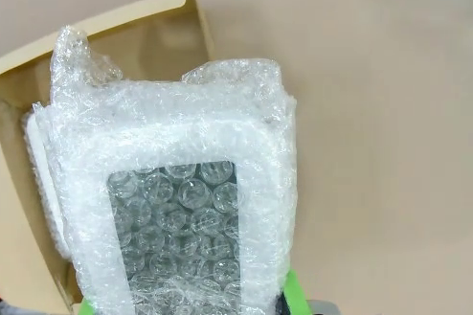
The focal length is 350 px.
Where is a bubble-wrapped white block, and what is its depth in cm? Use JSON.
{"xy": [104, 124], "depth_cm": 9.9}
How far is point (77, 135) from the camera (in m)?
0.10
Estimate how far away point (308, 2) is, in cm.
27.6
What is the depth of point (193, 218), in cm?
10.9
